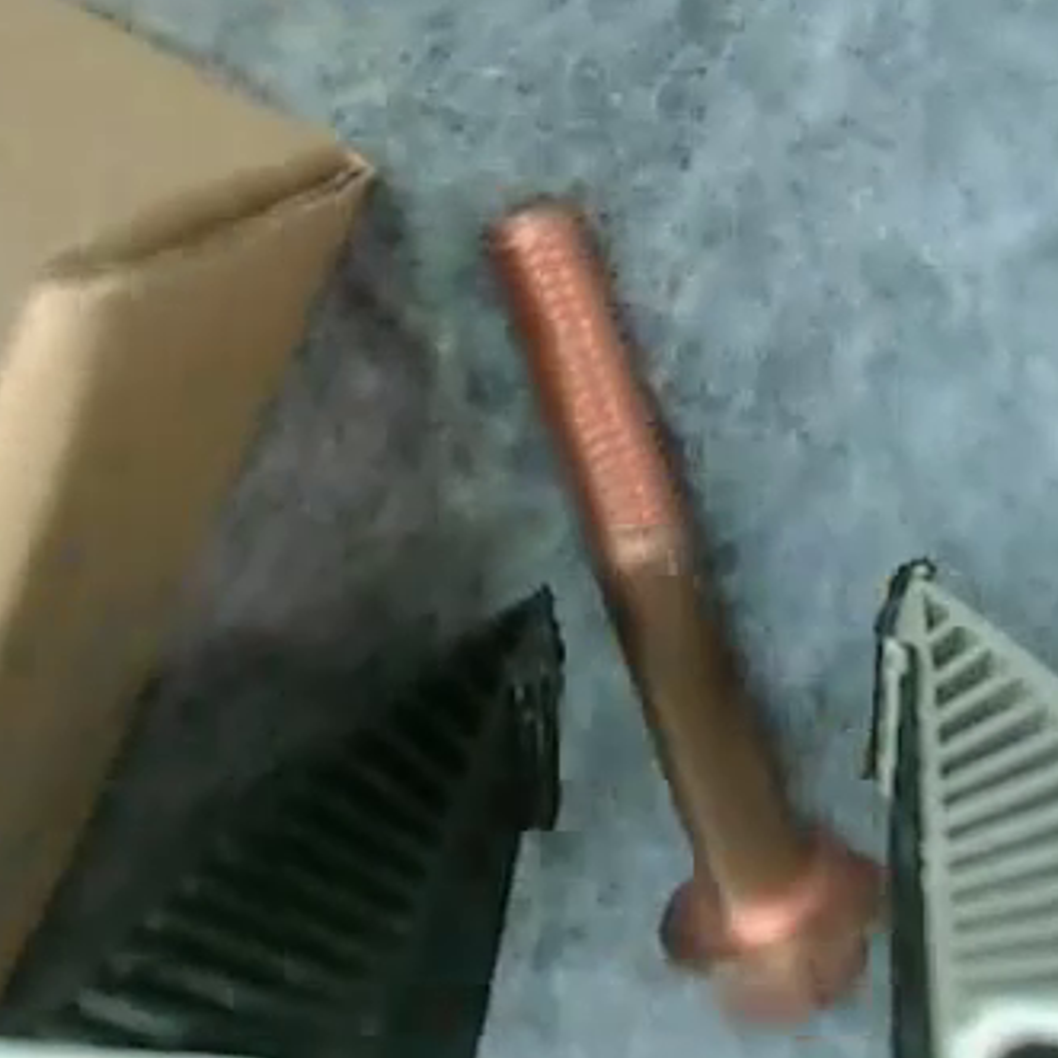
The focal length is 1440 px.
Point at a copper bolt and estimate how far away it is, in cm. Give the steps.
Pixel: (615, 458)
Opposite edges: (521, 352), (818, 1008)
Apparent size = sqrt((818 - 521)^2 + (1008 - 352)^2) = 720 px
True size ≈ 7.5 cm
Distance = focal length * true size / apparent size = 1440 * 7.5 / 720 = 15.0 cm
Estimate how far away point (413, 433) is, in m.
0.154
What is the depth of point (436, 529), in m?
0.156
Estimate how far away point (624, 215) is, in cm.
14.7
